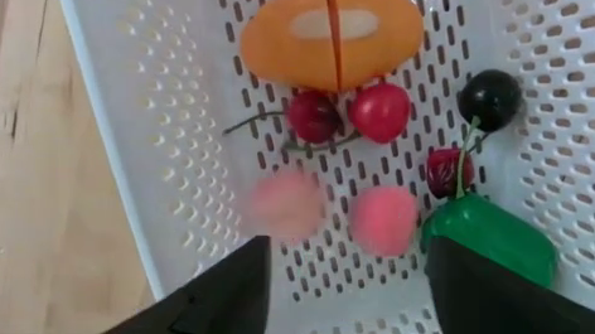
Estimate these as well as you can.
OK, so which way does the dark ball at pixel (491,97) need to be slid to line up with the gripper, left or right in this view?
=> Left
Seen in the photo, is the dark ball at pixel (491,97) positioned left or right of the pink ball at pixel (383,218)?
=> Right
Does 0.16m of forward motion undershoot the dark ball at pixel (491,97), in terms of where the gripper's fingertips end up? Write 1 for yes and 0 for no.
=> 0
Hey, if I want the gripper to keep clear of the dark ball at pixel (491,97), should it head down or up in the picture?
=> Down
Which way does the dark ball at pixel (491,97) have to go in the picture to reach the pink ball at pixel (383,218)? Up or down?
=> Down
